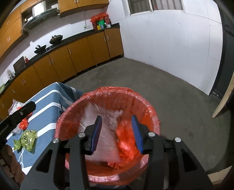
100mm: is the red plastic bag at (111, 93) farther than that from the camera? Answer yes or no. yes
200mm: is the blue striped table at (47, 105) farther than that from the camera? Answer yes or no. yes
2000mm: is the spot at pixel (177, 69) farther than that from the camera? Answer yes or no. no
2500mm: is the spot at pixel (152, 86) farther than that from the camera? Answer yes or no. no
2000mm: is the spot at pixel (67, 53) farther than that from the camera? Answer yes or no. no
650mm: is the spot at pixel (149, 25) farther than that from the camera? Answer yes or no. yes
